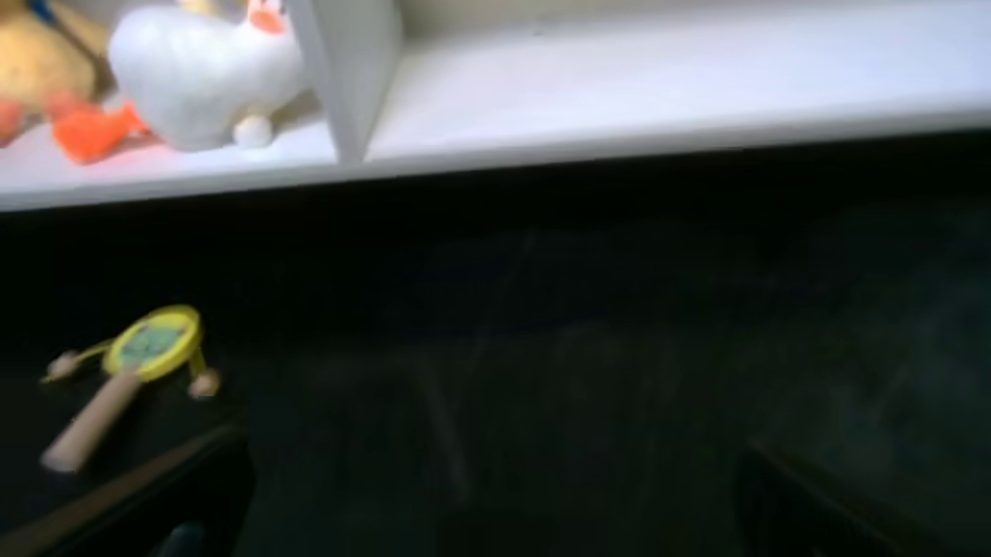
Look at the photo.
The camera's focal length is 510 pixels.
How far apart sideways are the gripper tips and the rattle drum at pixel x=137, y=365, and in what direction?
8.3in left.
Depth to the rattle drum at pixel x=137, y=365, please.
Around 11.1in.
